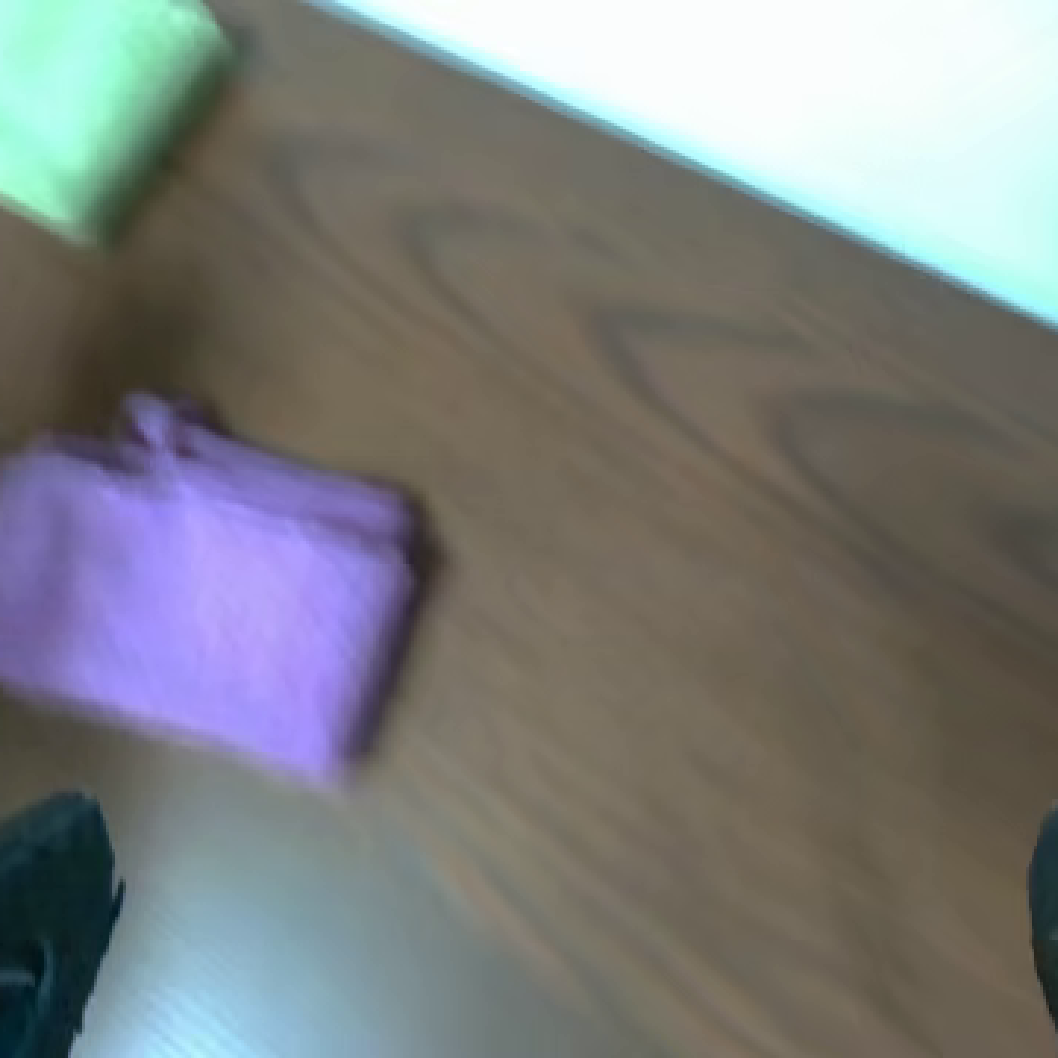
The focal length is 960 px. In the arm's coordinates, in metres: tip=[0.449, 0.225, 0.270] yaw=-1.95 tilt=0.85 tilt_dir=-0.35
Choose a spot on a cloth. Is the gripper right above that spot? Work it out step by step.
Cloth: at (186, 586)
Spot straight below the gripper: (589, 931)
Offset right in the picture ≈ -0.155 m
Offset up in the picture ≈ 0.120 m
Picture right, in the arm's axes = (cos(yaw), sin(yaw)) = (cos(-1.95), sin(-1.95)) = (-0.370, -0.929)
Picture up, in the arm's axes = (-sin(yaw), cos(yaw)) = (0.929, -0.370)
Move = offset right * picture right + offset up * picture up = -0.155 * (-0.370, -0.929) + 0.120 * (0.929, -0.370) = (0.169, 0.100) m
Goal = tip + move = (0.449, 0.225) + (0.169, 0.100) = (0.618, 0.325) m
Length of the move = sqrt(0.169^2 + 0.100^2) = 0.196 m
Lined up (within 0.02 m)? 0.196 >= 0.02, so no
